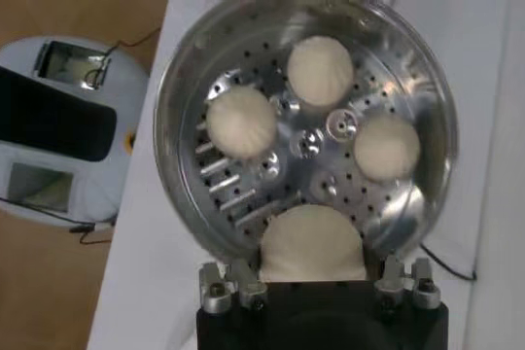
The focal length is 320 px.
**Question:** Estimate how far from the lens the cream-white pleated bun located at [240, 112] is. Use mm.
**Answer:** 329

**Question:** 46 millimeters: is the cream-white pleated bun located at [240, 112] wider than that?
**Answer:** Yes

